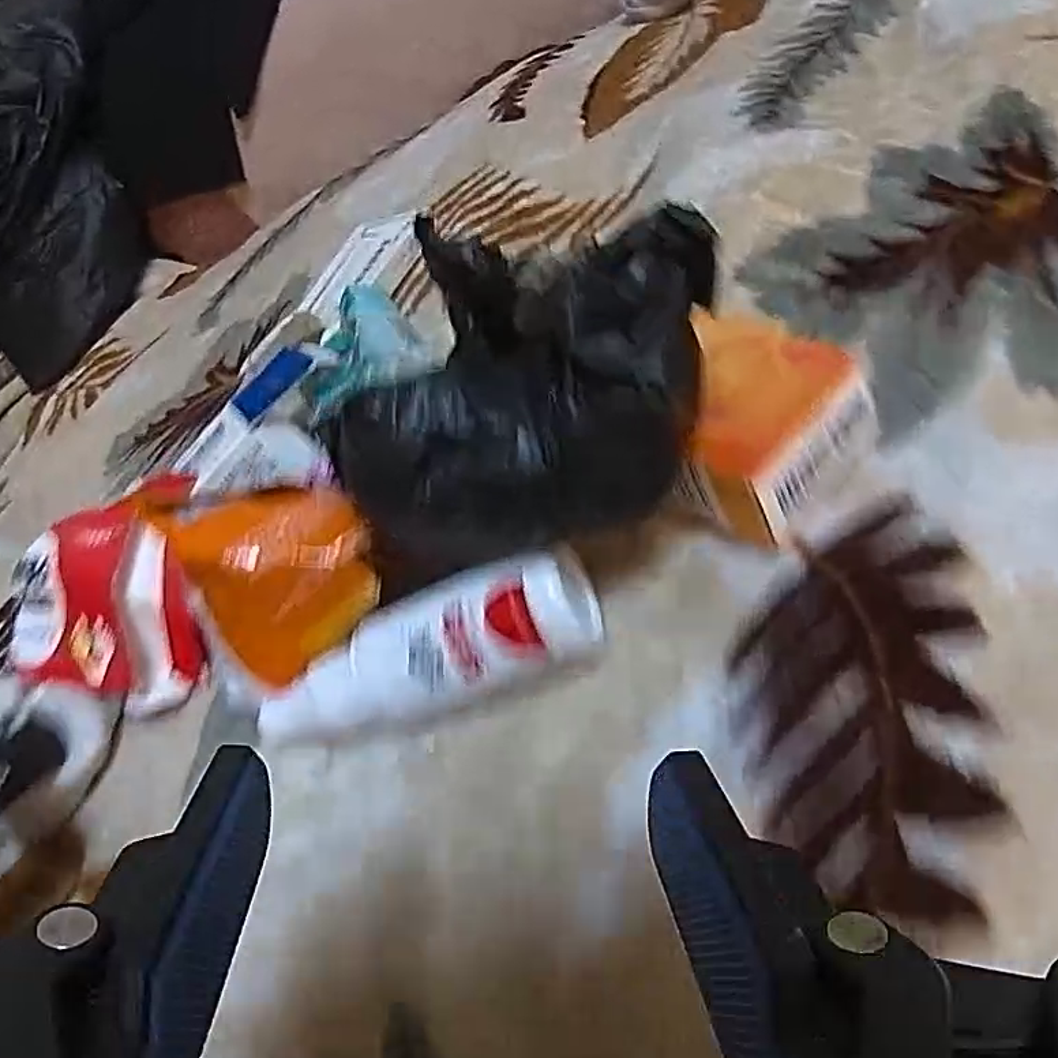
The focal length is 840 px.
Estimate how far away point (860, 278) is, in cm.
22.5
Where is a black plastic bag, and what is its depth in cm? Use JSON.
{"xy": [556, 421], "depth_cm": 16.8}
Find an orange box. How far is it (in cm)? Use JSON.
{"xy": [784, 409], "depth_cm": 18.4}
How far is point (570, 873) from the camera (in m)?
0.168
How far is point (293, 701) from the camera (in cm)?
22.8
